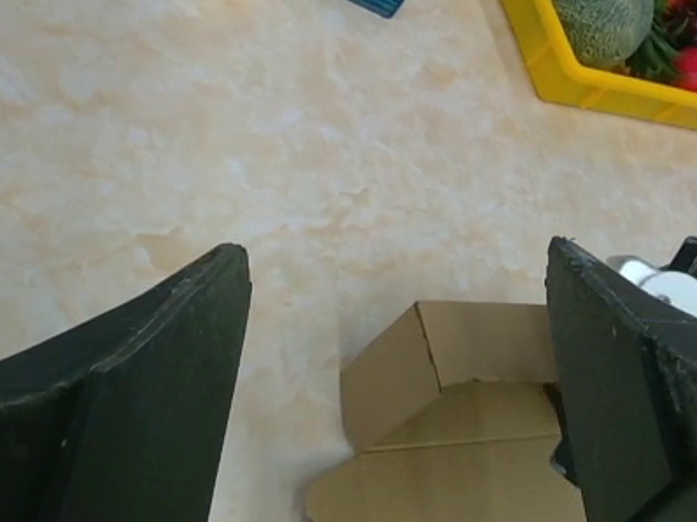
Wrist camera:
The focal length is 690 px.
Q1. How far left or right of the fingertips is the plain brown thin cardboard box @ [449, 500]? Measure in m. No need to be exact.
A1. Just about 0.03 m right.

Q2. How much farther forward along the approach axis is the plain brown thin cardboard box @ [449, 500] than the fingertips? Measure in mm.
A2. Around 33 mm forward.

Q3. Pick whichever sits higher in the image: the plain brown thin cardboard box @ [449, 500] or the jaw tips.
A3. In the image, the jaw tips appear higher than the plain brown thin cardboard box @ [449, 500].

